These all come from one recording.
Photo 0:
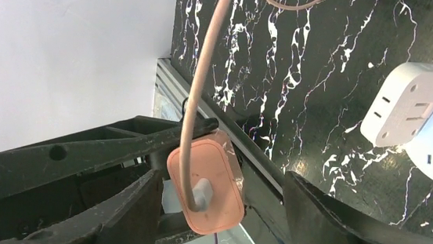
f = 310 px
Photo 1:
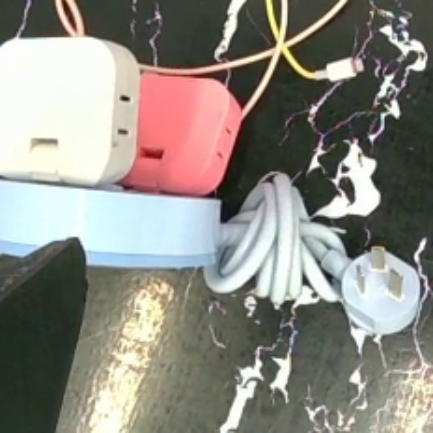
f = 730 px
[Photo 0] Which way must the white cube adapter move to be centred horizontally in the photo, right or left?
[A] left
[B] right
A
